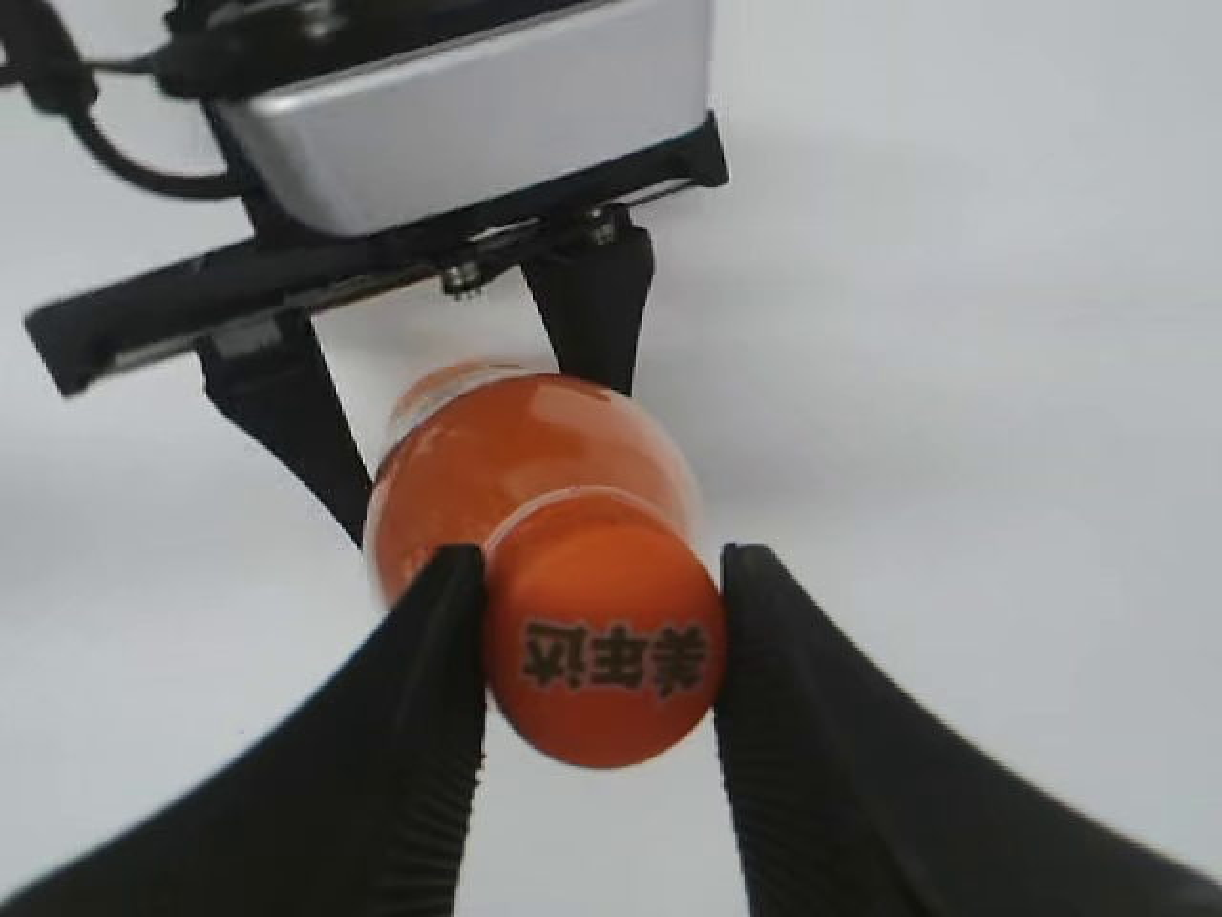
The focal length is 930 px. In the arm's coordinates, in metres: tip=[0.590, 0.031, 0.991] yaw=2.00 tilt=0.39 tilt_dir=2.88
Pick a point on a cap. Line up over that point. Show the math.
Cap: pixel (602, 648)
Going straight down, the gripper lands at: (606, 620)
Error right in the image ≈ -0.005 m
Error up in the image ≈ 0.002 m
Image right, in the arm's axes = (cos(yaw), sin(yaw)) = (cos(2.00), sin(2.00)) = (-0.416, 0.909)
Image up, in the arm's axes = (-sin(yaw), cos(yaw)) = (-0.909, -0.416)
Move = error right × image right + error up × image up = -0.005 × (-0.416, 0.909) + 0.002 × (-0.909, -0.416) = (0.000, -0.005) m
Goal = tip + move = (0.590, 0.031) + (0.000, -0.005) = (0.590, 0.026) m
Distance to move = √(0.000² + (-0.005)²) = 0.005 m
Lined up already (within 0.02 m)? 0.005 < 0.02, so yes
